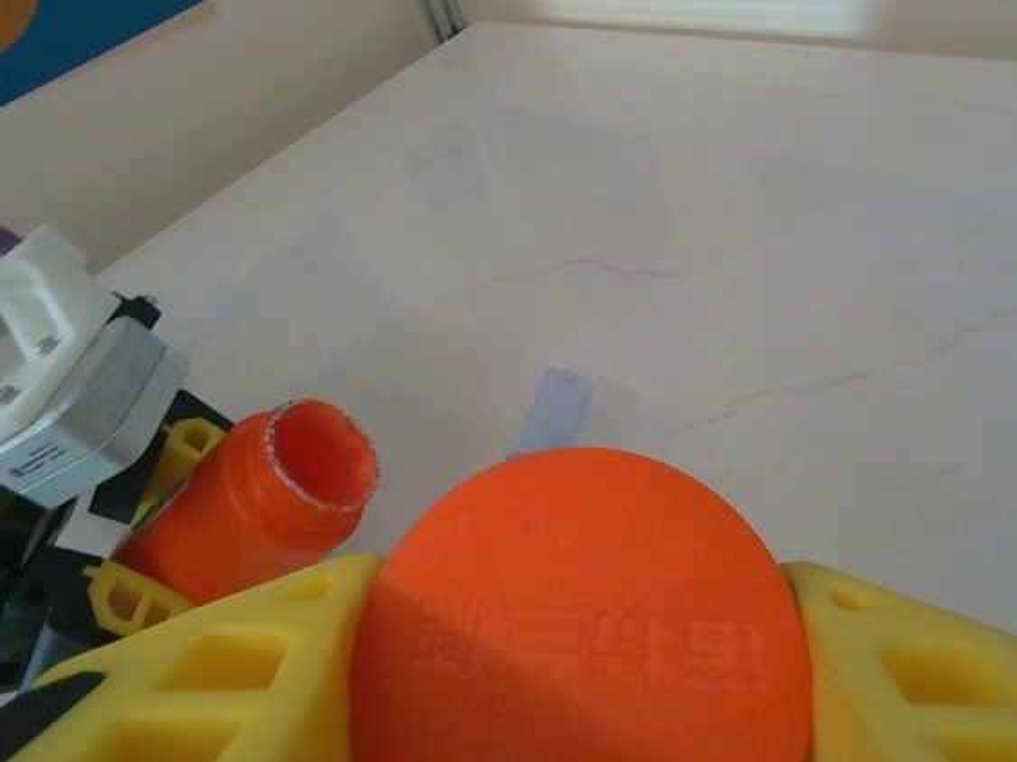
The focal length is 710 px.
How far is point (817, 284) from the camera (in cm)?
38.0
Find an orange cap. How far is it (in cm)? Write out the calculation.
Location: (584, 618)
Edges: (365, 614), (799, 614)
Apparent size = 799 − 365 = 434 px
True size ≈ 4.7 cm
Distance = focal length × true size / apparent size = 710 × 4.7 / 434 = 7.7 cm
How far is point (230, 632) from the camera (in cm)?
7.2
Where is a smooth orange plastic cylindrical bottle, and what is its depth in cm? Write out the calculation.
Location: (282, 490)
Edges: (180, 593), (351, 422)
Apparent size = √((351 − 180)² + (593 − 422)²) = 242 px
True size ≈ 7.7 cm
Distance = focal length × true size / apparent size = 710 × 7.7 / 242 = 22.6 cm
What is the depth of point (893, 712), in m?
0.061
